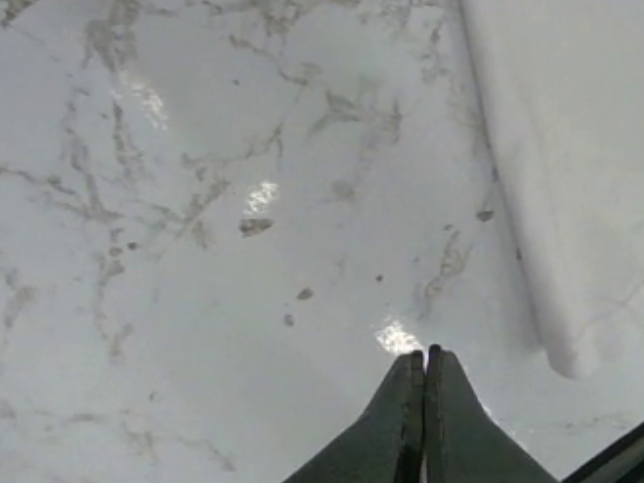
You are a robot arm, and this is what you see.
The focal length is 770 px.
- Compute the depth of the spot at pixel x=466, y=145 in camera coordinates. I need it in m. Round it. Just the number.
= 0.26
- What depth would a depth sensor at the camera report for the spot at pixel x=496, y=251 in m? Round it. Just the number.
= 0.29
- Tell me the distance between the camera and the spot at pixel x=472, y=126. I need it in m. Round it. Just the number.
= 0.26
- Which is closest to the camera between the spot at pixel x=615, y=268 and the spot at pixel x=42, y=36?
= spot at pixel x=42, y=36
- Camera distance of the spot at pixel x=337, y=251 in m? Round it. Just the number.
= 0.27
- What's the camera depth reading for the spot at pixel x=639, y=331 in m? Round it. Just the number.
= 0.33
- Quick check: how far is the spot at pixel x=496, y=251 from the spot at pixel x=42, y=36 in m? Round it. Just the number.
= 0.17
